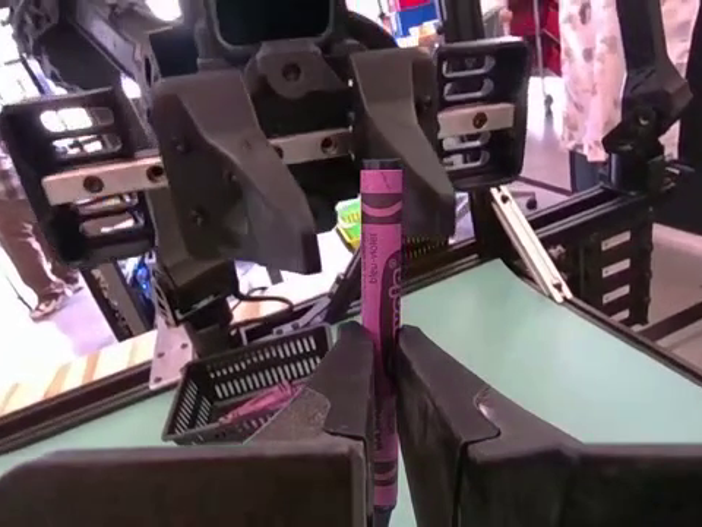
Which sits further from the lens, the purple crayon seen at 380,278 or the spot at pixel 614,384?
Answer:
The spot at pixel 614,384
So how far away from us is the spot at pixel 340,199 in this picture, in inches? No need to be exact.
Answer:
~7 in
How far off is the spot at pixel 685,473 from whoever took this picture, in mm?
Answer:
~36 mm
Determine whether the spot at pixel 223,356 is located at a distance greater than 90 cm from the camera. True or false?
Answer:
False
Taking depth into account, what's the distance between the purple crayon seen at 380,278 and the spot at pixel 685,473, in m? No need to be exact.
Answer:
~0.07 m
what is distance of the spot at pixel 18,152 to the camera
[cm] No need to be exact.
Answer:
~15 cm
